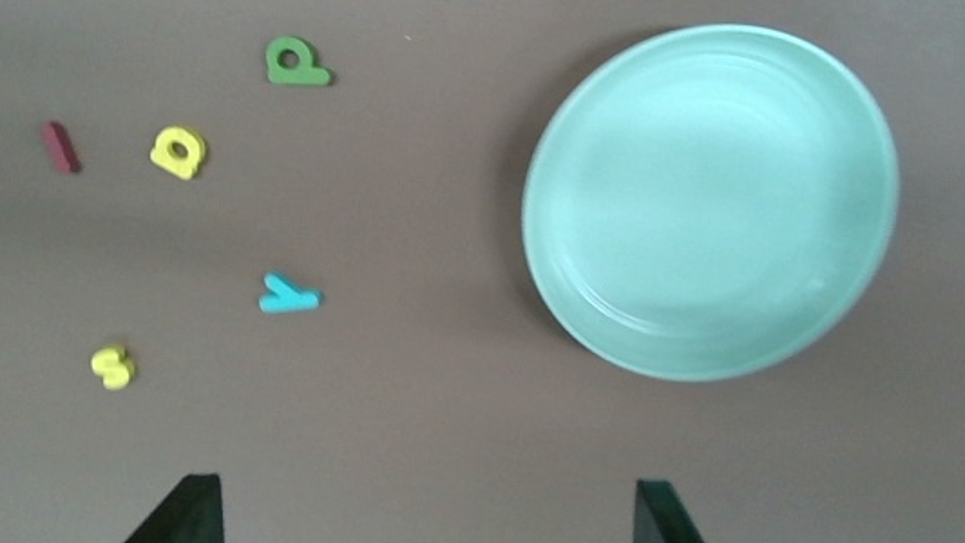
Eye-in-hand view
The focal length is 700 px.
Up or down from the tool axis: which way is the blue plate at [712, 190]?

You'd move up.

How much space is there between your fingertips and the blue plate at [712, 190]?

28.1 centimeters in a straight line.

